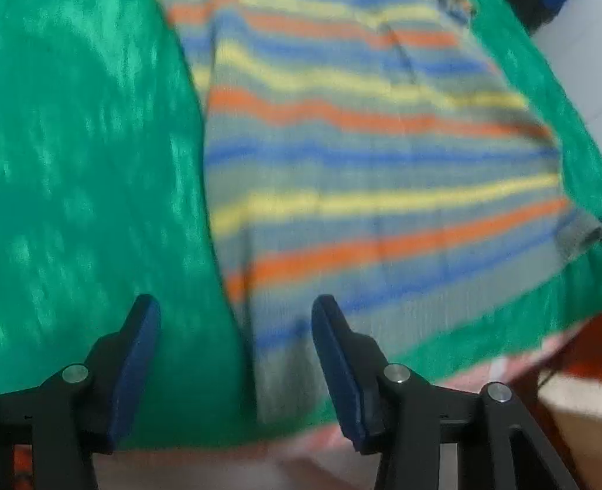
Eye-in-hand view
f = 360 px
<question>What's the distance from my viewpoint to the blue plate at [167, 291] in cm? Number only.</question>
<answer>not in this picture</answer>
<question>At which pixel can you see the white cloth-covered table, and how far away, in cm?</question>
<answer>no white cloth-covered table in view</answer>
